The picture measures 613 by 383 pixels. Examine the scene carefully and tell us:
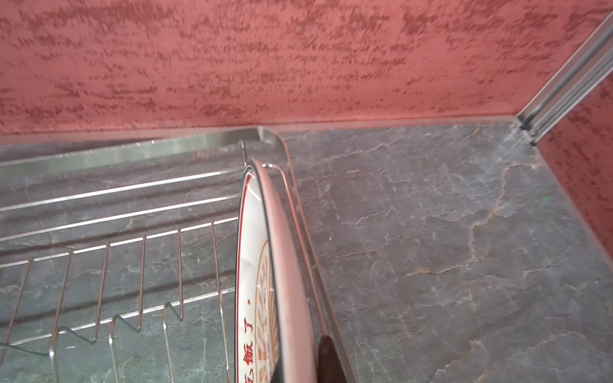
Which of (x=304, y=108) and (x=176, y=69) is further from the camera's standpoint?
(x=304, y=108)

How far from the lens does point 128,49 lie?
0.900ft

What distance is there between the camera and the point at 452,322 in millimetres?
250

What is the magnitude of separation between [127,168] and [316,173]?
21.4 cm

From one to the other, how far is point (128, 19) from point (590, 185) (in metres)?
0.579

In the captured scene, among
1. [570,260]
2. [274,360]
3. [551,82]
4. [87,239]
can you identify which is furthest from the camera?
[551,82]

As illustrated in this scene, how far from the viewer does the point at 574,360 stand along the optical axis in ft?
0.790

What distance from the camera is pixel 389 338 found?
0.782ft

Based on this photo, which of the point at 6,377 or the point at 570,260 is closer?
the point at 6,377

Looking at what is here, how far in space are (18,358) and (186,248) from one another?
0.469ft

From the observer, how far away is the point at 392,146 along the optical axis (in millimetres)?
354

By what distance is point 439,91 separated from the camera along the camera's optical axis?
0.376m

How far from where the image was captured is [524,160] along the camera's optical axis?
1.171ft

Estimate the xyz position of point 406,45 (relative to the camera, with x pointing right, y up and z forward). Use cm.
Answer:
(11.2, 15.3, 31.3)

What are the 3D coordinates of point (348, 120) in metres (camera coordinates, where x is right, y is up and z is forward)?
(0.060, 0.095, 0.395)

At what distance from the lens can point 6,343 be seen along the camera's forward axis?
214 millimetres

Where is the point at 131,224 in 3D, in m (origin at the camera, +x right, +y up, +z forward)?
(-0.178, -0.031, 0.274)

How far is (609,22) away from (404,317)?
39.3 cm

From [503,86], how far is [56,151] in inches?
22.64

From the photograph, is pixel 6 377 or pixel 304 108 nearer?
pixel 6 377

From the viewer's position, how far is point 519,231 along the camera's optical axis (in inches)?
11.98

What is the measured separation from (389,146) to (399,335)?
20.9cm

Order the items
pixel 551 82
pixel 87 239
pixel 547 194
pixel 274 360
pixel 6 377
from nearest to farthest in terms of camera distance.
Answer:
pixel 274 360 → pixel 6 377 → pixel 87 239 → pixel 547 194 → pixel 551 82
